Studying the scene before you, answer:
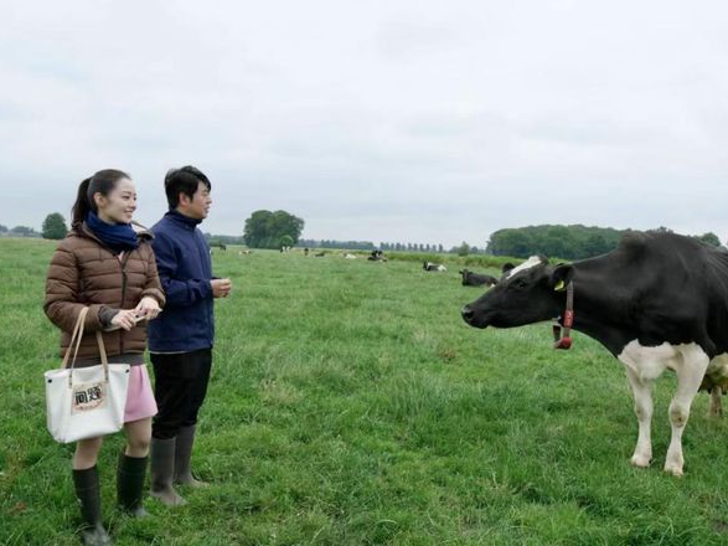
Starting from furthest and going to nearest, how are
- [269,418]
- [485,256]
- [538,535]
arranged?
[485,256]
[269,418]
[538,535]

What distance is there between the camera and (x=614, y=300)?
5.25 meters

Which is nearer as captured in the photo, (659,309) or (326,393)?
(659,309)

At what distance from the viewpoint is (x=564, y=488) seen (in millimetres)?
4538

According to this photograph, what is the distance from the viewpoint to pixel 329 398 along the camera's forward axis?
21.2 ft

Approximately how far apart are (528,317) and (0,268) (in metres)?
18.9

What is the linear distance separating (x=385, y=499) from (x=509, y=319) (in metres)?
1.95

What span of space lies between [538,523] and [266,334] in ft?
21.9

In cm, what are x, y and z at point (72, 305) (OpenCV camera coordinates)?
(-158, 18, 331)

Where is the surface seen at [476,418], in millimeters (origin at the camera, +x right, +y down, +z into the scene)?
(1135, 1466, 6015)

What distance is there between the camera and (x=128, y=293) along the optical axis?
360 centimetres

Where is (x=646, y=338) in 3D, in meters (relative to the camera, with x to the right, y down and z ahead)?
(2.48, 0.57, 5.19)

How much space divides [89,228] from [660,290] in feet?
14.8

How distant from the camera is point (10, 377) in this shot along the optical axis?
6689 mm

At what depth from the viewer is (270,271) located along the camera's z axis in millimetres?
24735

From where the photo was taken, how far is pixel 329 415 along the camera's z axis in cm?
595

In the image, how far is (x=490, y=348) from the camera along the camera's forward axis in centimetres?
991

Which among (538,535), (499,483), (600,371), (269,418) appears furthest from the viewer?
(600,371)

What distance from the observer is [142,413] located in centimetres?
374

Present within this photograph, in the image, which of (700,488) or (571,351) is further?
(571,351)

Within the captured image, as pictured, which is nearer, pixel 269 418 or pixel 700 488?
pixel 700 488

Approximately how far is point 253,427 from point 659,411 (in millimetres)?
4493

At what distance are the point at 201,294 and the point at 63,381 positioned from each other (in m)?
1.05
